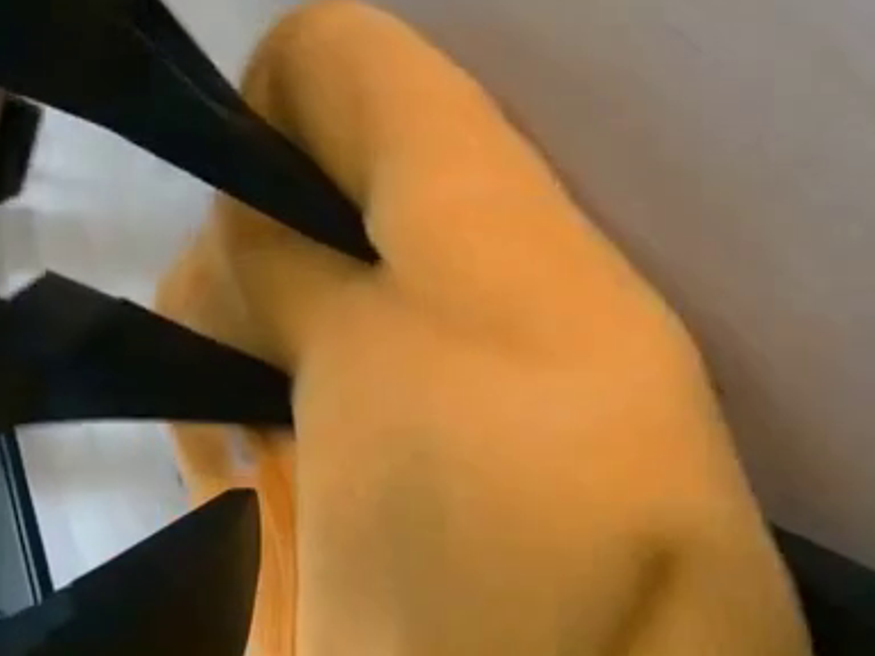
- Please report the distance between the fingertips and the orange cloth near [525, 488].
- The fingertips are 2.3cm from the orange cloth near [525, 488].
